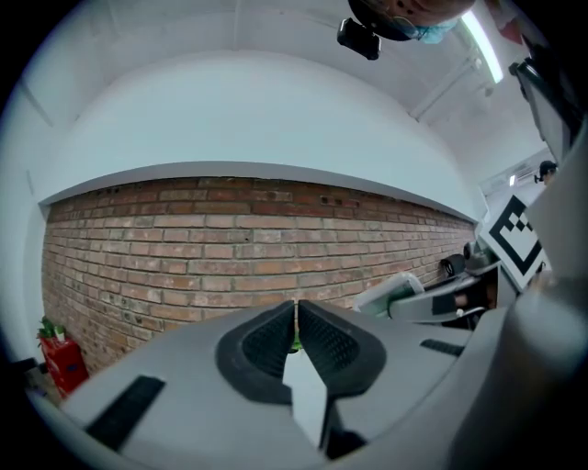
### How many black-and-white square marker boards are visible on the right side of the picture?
There is one such marker board visible.

### Could you estimate how far point [406, 207] is from the camera (centimeters)?
It's roughly 77.3 centimetres from the lens.

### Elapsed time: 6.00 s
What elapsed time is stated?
6.00 seconds

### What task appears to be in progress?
The gripper appears to be holding a thin, pale object, although the purpose of doing so is not clear.

### What is the distance between the camera and the spot located at [403, 289] (centimeters)?
Depth: 13.7 centimetres.

### From this vantage point, how far off is point [378, 239] (centimeters)?
It's 64.5 centimetres away.

### Hey, which is nearer the camera, point [234, 305] or point [299, 179]?
That's point [234, 305].

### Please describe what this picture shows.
A wide-angle view shows a dark two-fingered gripper in front of a brick wall beneath a white upper wall, with a red container and green plant at the left and a black-and-white marker board at the right.

